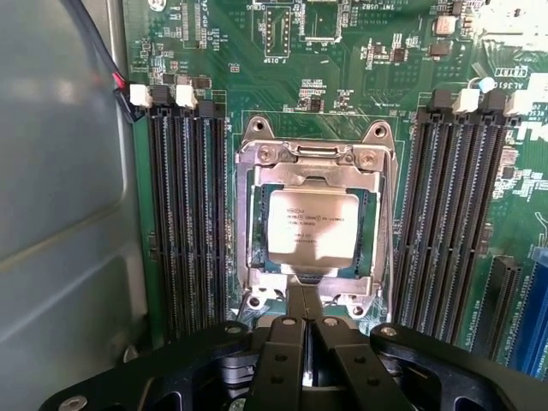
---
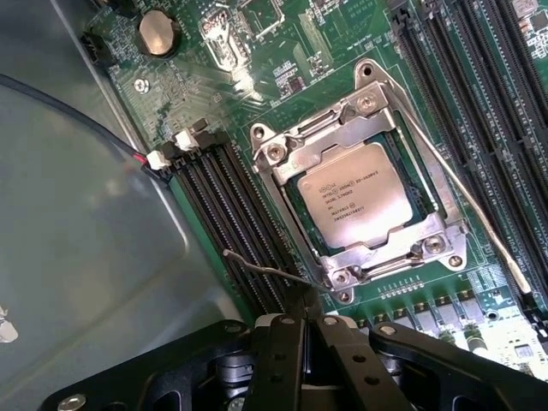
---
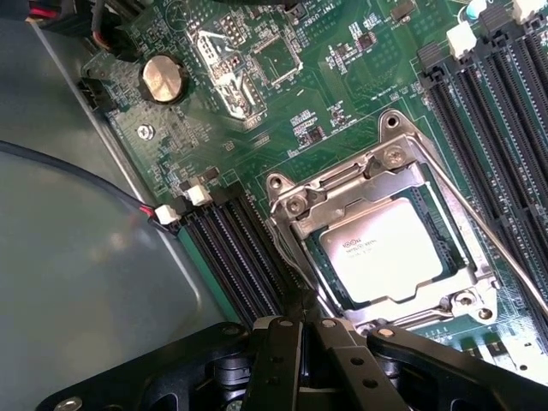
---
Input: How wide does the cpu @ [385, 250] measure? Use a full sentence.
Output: The breadth of the cpu @ [385, 250] is about 43 millimetres.
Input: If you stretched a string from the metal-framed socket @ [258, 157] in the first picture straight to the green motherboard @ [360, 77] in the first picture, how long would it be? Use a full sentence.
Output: distance from the metal-framed socket @ [258, 157] in the first picture to the green motherboard @ [360, 77] in the first picture is roughly 58 millimetres
